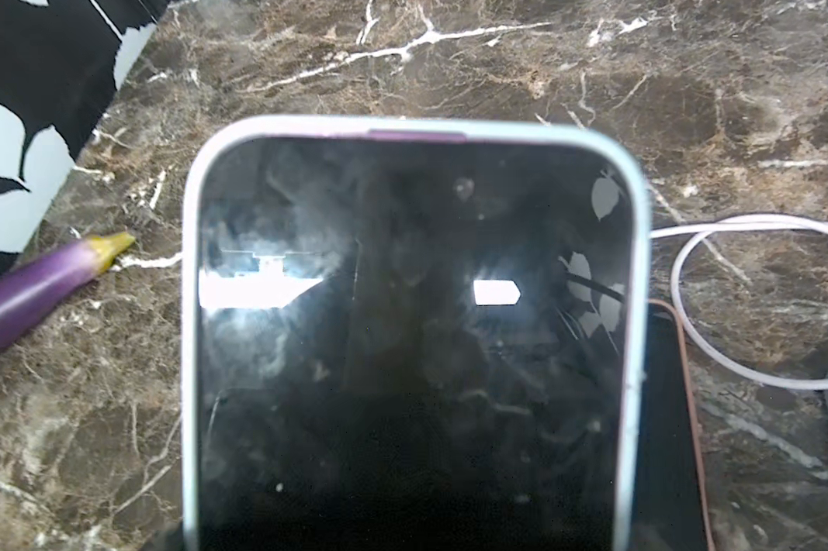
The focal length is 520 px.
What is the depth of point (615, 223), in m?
0.082
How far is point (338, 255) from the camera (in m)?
0.083
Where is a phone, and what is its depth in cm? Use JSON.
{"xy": [420, 265], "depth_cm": 8.3}
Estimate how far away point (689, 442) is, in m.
0.250
